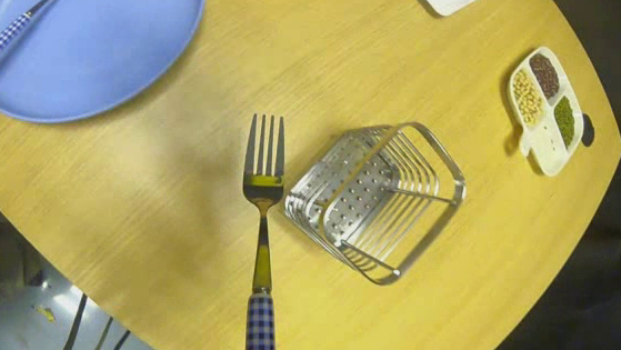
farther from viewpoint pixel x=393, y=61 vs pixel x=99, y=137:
Pixel x=393, y=61.
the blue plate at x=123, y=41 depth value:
25 cm.
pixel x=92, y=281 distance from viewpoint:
25 cm.
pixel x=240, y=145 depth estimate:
29 cm.
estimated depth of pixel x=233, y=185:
29 cm.
